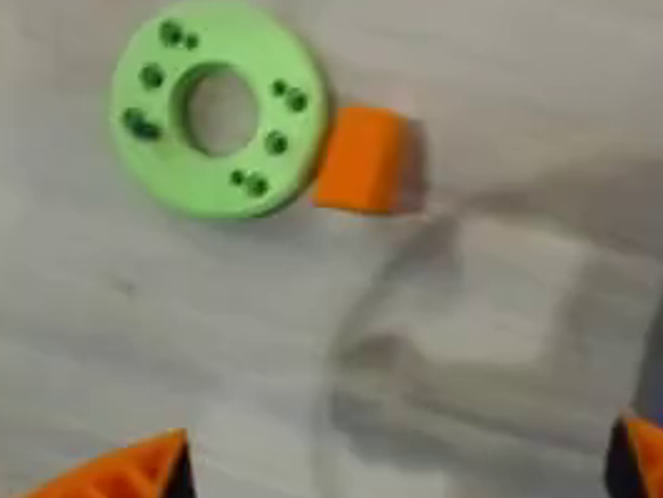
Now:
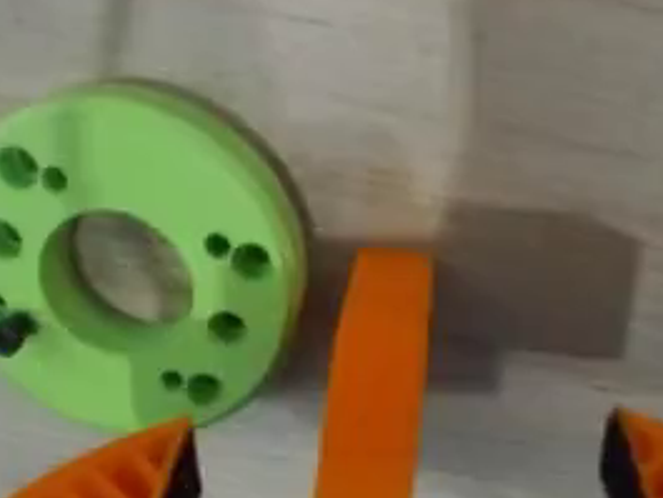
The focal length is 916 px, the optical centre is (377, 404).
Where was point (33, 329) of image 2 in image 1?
[158, 133]
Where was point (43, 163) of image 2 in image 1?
[187, 31]
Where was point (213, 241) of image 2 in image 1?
[277, 85]
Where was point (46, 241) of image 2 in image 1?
[178, 78]
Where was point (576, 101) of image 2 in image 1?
[493, 35]
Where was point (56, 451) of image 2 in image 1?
[143, 253]
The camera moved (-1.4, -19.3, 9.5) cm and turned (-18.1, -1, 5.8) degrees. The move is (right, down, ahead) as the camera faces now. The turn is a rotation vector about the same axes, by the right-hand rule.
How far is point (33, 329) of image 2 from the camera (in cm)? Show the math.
Match in image 1: (158, 133)
Lens distortion: small
Without the rotation = (158, 133) rotated by (18.1, 1, -5.8) degrees = (95, -196)
Shift in y = -196 - 329 = -525 px
Pixels from centre = -196 - 404 = -600 px
Depth = (focal length · move down - pixels from centre · move ahead) / shift = (916 · (-19.3) - (-600) · 9.5) / (-525) = (-17678.8 - (-5700)) / (-525) = -11978.8 / (-525) = 22.8 cm
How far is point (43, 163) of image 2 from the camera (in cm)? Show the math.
Match in image 1: (187, 31)
Lens distortion: small
Without the rotation = (187, 31) rotated by (18.1, 1, -5.8) degrees = (105, -341)
Shift in y = -341 - 163 = -504 px
Pixels from centre = -341 - 404 = -745 px
Depth = (focal length · move down - pixels from centre · move ahead) / shift = (916 · (-19.3) - (-745) · 9.5) / (-504) = (-17678.8 - (-7077.5)) / (-504) = -10601.3 / (-504) = 21.0 cm
